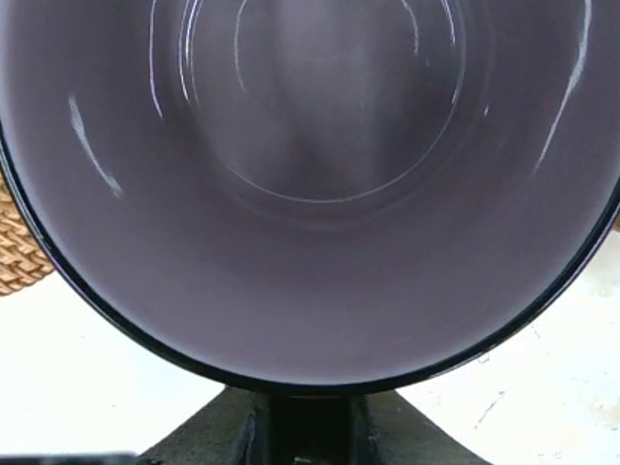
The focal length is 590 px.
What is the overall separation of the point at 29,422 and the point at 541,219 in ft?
0.642

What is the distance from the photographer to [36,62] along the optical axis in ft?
0.277

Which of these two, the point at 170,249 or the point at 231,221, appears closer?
the point at 170,249

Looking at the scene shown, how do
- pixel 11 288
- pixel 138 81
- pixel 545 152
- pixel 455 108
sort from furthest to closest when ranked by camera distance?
pixel 11 288 > pixel 455 108 > pixel 138 81 > pixel 545 152

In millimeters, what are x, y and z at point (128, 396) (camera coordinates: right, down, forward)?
(-66, 60, 208)

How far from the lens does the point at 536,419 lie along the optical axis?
21.8 cm

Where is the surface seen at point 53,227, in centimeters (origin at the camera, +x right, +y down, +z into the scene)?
(-3.4, -0.1, 7.8)

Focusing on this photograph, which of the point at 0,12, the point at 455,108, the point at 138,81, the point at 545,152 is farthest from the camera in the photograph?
the point at 455,108

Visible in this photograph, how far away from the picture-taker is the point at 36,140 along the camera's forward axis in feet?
0.268

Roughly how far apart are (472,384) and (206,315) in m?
0.151

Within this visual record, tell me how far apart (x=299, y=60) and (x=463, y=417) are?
14.3 centimetres

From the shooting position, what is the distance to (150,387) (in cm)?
20.8

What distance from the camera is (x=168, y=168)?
12.1cm

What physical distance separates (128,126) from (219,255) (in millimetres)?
30

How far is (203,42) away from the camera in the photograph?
149 mm

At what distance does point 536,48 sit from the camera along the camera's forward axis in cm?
10.3

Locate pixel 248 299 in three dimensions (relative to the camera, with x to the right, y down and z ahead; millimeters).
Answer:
(-10, 11, 98)

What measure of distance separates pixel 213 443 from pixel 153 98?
0.075 metres

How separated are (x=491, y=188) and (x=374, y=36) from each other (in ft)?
0.205

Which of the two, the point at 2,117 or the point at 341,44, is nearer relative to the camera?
the point at 2,117

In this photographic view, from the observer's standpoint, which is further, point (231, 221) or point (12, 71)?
point (231, 221)

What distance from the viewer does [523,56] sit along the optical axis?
10.9 cm

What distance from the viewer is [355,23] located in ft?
0.504
